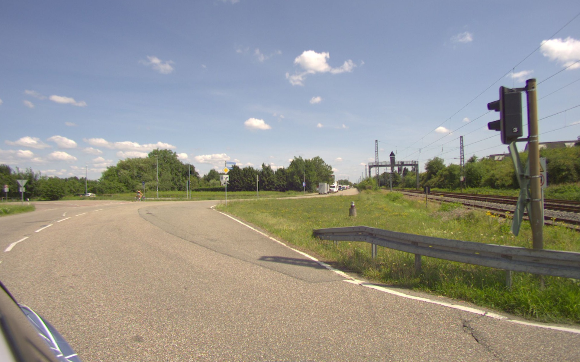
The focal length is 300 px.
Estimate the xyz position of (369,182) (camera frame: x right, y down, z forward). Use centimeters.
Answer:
(1810, 55, 6482)

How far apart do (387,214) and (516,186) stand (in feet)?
123

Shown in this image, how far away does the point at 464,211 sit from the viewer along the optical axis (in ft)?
43.2

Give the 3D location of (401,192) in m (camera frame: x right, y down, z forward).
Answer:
(15.32, 1.65, 40.02)

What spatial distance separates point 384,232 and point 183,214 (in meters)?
12.9

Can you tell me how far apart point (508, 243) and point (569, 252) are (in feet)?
3.70

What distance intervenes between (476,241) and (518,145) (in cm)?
402

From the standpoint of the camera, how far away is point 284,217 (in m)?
16.3

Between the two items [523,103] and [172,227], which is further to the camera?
[172,227]

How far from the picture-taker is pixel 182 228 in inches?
459

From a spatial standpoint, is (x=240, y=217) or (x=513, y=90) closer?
(x=513, y=90)

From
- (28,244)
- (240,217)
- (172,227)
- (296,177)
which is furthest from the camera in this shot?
(296,177)

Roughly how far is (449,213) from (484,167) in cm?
5944

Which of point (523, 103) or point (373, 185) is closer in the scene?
point (523, 103)

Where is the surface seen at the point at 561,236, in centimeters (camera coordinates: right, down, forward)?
(639, 128, 698)

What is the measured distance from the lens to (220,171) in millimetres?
22028

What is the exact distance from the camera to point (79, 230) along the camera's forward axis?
12.1m

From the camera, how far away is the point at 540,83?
4037 mm

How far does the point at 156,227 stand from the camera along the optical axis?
39.5ft

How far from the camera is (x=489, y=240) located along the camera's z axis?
7176 mm

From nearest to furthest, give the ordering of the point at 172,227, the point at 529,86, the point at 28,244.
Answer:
the point at 529,86, the point at 28,244, the point at 172,227

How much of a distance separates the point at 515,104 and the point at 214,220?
12.5m

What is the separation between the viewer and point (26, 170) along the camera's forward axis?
57.5 meters
